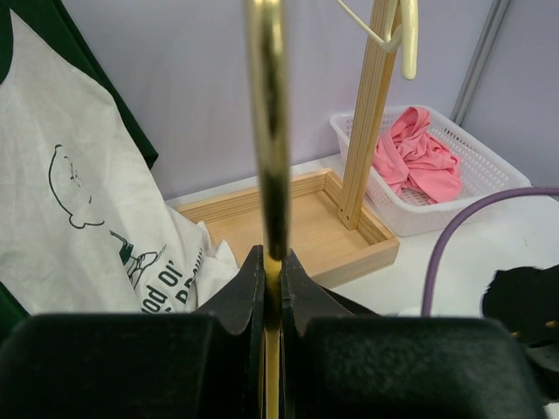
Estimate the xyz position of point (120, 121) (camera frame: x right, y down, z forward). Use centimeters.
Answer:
(-22.2, -12.6, 47.0)

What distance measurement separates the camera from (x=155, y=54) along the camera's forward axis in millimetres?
534

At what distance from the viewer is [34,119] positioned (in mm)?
318

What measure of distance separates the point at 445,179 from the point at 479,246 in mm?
147

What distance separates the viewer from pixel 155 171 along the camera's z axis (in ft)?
2.173

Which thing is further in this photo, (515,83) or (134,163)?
(515,83)

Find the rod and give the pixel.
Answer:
(266, 131)

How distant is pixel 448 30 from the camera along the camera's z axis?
2.512 feet

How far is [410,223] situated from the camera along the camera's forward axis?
1.922 feet

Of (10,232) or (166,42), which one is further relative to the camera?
(166,42)

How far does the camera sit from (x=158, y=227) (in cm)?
45.6

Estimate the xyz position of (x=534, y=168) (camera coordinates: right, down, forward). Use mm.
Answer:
(612, -105, 810)

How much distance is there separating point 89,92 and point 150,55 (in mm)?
148

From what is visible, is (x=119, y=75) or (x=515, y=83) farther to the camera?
(x=515, y=83)

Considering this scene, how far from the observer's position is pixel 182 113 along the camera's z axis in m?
0.614

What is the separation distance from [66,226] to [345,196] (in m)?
0.439

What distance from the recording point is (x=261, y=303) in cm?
8.9

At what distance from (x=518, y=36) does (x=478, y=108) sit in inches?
7.28
